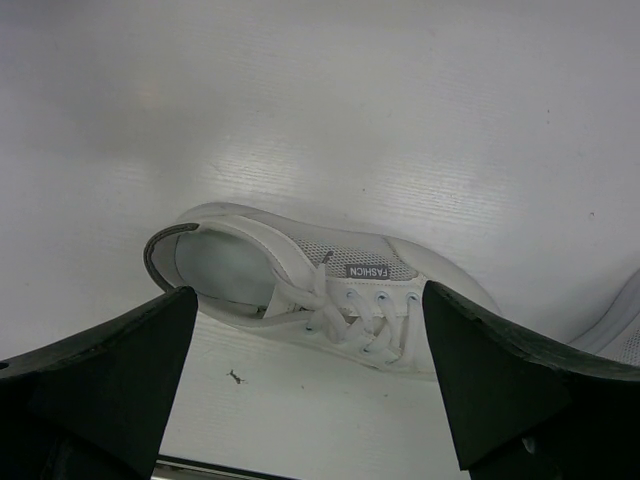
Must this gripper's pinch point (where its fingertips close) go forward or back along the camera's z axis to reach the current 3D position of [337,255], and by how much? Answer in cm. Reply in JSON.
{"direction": "forward", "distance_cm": 8.9}

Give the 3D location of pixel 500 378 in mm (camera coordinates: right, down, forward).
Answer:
(39, 30, 86)

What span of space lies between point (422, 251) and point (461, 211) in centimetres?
5.2

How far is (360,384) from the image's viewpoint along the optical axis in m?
0.298

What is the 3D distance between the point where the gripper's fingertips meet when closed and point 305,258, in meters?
0.080

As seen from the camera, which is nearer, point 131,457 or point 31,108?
point 131,457

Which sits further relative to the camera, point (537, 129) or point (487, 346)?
point (537, 129)

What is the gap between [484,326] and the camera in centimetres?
9.8

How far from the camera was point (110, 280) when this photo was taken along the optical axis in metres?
0.299

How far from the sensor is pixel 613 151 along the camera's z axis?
0.933ft

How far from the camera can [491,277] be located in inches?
11.44

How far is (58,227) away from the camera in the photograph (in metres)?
0.298

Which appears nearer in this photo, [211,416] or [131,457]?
[131,457]

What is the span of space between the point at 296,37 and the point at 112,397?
27.2 centimetres

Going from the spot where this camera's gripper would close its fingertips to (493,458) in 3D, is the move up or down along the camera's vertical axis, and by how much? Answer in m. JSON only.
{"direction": "down", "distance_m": 0.030}

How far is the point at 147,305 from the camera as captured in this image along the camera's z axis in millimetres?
119

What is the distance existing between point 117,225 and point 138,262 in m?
0.032

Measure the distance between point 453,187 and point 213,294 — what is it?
189 millimetres

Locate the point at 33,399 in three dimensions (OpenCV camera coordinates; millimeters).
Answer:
(-49, 26, 66)

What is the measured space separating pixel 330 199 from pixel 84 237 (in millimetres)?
189

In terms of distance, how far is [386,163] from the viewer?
11.39 inches

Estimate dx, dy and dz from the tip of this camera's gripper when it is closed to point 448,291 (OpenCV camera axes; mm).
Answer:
(47, -3, -18)

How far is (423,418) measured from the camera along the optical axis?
0.297 meters

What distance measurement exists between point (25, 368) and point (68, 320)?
0.268 meters

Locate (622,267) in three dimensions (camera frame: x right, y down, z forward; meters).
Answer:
(0.221, 0.018, 0.288)
